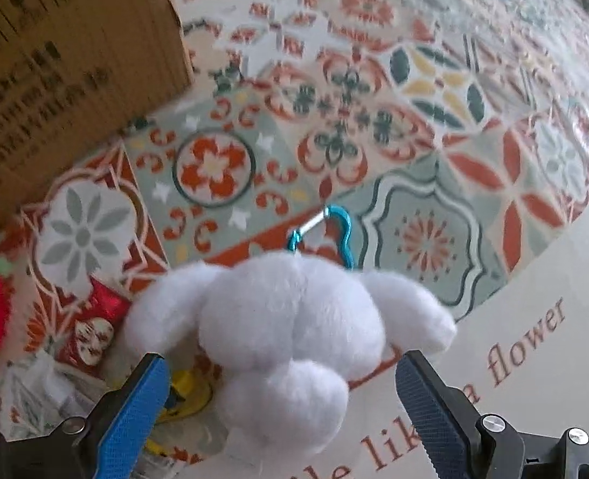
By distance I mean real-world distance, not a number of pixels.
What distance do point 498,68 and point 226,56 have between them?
0.245 metres

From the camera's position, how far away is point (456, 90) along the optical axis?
22.5 cm

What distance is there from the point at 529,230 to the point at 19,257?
14.22 inches

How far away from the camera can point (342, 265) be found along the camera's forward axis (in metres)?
0.183

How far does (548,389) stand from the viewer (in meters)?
0.174

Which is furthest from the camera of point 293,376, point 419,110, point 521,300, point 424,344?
point 419,110

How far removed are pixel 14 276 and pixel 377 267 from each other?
0.236m

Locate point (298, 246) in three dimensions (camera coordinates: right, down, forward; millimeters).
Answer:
(2, 4, 184)

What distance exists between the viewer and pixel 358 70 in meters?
0.219

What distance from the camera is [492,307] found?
18.5cm

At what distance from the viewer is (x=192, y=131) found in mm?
197

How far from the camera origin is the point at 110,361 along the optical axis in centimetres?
15.7

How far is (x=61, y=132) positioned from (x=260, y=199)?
12.9 centimetres

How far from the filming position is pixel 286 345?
0.387ft

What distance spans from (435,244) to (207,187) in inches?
5.55

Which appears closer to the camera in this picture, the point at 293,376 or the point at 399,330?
the point at 293,376

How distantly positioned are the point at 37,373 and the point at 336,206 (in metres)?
0.208

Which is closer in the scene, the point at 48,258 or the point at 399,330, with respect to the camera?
the point at 399,330

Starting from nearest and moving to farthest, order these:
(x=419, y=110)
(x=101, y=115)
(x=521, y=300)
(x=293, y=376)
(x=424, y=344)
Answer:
(x=293, y=376) < (x=424, y=344) < (x=101, y=115) < (x=521, y=300) < (x=419, y=110)

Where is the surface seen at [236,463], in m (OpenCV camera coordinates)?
(-0.031, 0.123, 0.151)

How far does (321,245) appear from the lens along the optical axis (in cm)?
18.5

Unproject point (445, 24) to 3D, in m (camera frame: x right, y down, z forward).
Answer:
(0.148, -0.211, 0.249)
